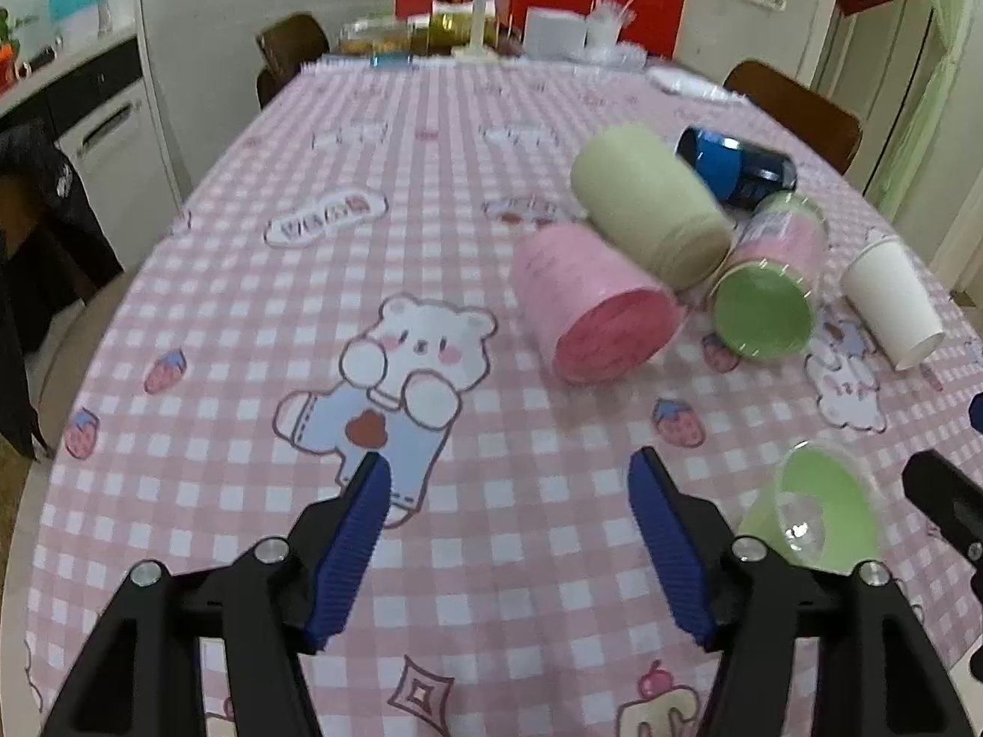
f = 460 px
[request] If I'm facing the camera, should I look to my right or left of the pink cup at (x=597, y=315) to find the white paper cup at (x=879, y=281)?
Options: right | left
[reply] left
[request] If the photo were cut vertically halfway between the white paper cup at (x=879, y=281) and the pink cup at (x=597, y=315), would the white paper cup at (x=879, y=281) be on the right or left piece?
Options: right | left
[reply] right
